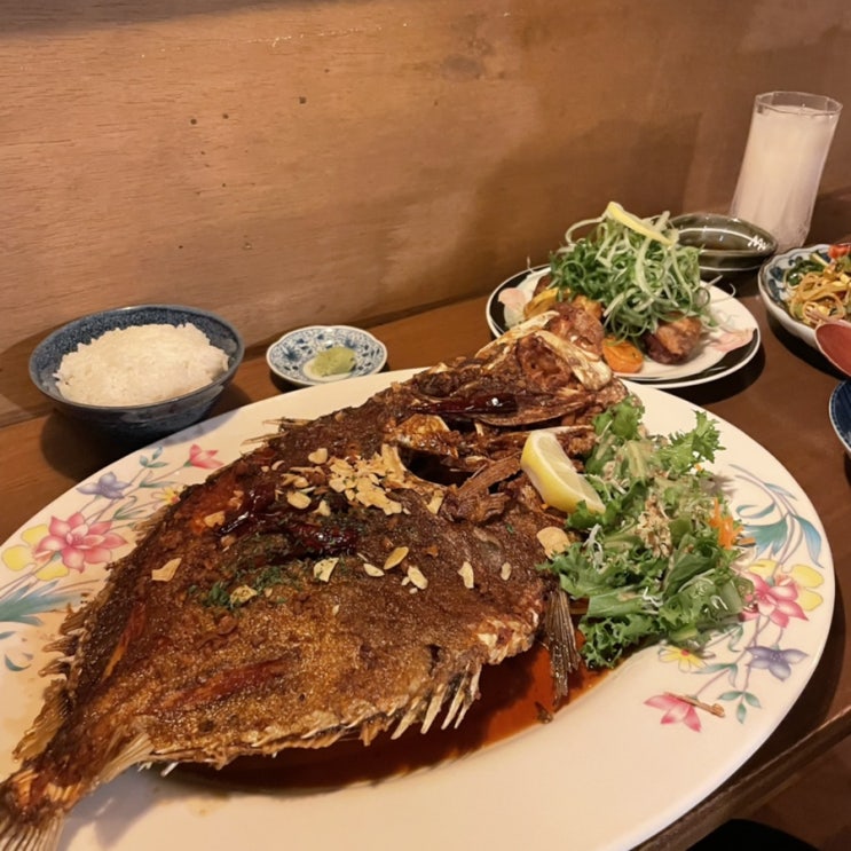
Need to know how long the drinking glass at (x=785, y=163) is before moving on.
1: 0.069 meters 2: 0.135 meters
2: 0.135 meters
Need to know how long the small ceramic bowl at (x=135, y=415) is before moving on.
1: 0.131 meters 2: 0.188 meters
1: 0.131 meters
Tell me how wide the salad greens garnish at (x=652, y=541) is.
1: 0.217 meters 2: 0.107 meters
2: 0.107 meters
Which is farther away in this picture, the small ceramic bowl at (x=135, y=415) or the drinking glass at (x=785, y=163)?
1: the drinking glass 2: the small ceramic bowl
1: the drinking glass
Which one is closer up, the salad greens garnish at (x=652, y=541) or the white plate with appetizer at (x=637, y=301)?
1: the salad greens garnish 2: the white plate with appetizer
1: the salad greens garnish
